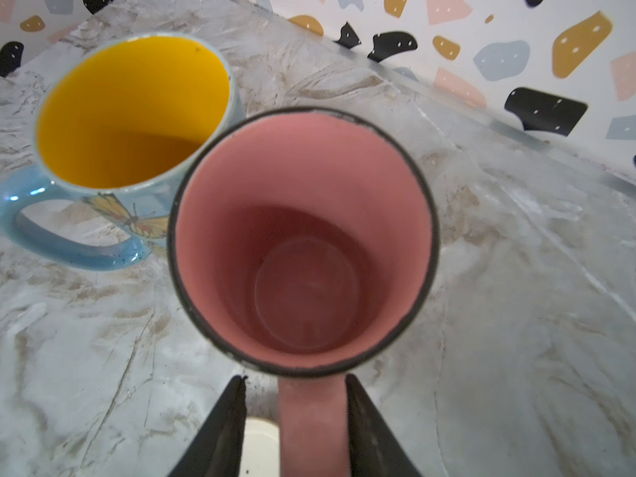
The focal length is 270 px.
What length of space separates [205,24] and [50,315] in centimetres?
32.3

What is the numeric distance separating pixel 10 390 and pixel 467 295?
323 mm

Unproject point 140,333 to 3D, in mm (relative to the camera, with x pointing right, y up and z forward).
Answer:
(-128, -64, 181)

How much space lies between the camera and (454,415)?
0.17 metres

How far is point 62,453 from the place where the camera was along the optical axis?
0.15 metres

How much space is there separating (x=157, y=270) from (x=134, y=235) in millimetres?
83

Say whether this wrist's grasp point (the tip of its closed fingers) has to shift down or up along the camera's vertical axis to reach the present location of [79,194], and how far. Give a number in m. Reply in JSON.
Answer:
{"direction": "up", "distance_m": 0.065}

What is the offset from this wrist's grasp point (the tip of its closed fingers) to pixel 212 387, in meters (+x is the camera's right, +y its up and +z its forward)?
(-0.060, -0.042, 0.078)

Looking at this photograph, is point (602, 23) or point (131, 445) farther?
point (602, 23)

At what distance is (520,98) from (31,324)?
0.44 meters

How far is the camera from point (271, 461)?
0.16 m

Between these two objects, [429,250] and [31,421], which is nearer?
[429,250]

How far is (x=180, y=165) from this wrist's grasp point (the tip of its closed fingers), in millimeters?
85

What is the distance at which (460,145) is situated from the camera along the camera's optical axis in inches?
9.68

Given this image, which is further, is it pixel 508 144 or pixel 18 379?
pixel 508 144

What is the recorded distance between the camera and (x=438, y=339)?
0.617 feet

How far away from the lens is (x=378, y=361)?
18.2 centimetres

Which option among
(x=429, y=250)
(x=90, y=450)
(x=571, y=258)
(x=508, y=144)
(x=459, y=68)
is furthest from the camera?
(x=459, y=68)

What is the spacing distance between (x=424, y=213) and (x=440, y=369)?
0.14 metres

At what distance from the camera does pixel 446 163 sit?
0.24 meters

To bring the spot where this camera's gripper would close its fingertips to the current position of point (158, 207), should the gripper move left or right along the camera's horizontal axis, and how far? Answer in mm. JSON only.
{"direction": "left", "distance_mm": 54}

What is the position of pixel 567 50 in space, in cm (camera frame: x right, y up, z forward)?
(18.8, 13.4, 22.1)

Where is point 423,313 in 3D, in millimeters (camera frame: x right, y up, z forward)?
(72, -49, 194)

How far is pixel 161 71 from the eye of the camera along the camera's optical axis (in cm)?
12.9

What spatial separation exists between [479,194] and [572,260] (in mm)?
73

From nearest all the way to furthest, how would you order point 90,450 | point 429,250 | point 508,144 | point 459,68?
point 429,250 < point 90,450 < point 508,144 < point 459,68

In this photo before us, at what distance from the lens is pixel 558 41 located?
0.719ft
